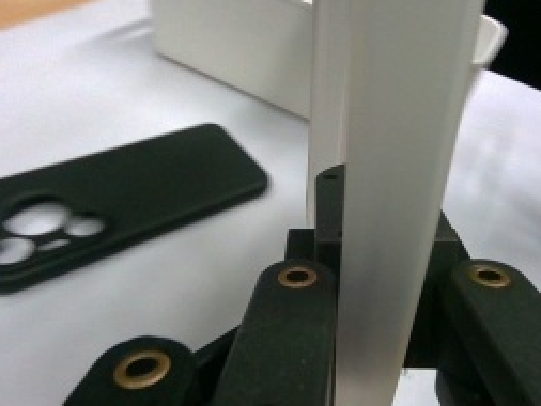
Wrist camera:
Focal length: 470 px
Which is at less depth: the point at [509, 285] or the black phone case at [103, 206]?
The point at [509, 285]
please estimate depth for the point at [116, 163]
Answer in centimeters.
Approx. 30 centimeters
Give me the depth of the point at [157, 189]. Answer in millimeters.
Approx. 287 millimeters
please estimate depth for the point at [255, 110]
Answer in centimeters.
Approx. 38 centimeters
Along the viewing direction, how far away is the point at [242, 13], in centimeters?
Approx. 34 centimeters
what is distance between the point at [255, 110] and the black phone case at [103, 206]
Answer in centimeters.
Approx. 15 centimeters
